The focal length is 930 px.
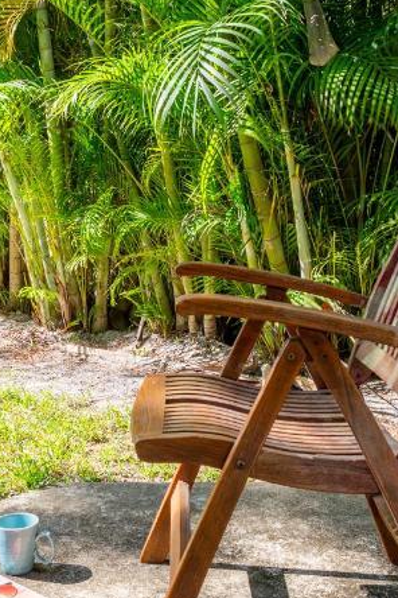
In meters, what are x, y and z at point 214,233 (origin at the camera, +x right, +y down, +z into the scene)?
(0.07, -0.30, 4.30)

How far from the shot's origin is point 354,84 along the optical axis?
3.26 meters

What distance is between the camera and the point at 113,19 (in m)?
4.52

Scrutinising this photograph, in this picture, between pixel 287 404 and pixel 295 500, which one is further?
pixel 295 500

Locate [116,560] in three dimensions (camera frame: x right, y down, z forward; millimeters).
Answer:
(-208, 644, 2418)

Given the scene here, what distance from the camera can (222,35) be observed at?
349 centimetres

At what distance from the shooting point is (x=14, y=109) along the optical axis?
4.77 metres

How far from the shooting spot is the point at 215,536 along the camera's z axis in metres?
1.78

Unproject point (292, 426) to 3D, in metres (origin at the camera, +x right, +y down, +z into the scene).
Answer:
(0.20, 0.27, 2.04)

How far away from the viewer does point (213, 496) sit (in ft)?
5.85

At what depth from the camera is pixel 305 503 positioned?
2.82m

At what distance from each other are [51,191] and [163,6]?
5.52 feet

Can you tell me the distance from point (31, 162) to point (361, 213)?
203 cm

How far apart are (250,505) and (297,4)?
6.26 ft

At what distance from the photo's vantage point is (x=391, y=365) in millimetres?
2145

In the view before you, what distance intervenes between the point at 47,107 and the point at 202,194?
1191 mm

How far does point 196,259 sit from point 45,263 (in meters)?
1.30

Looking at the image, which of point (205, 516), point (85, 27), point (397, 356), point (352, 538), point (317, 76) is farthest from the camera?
point (85, 27)

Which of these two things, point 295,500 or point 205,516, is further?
point 295,500

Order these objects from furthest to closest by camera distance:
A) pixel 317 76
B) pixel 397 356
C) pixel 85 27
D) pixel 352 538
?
1. pixel 85 27
2. pixel 317 76
3. pixel 352 538
4. pixel 397 356

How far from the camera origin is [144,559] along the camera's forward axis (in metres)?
2.39

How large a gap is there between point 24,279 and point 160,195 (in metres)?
1.83

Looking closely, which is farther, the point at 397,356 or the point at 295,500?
the point at 295,500
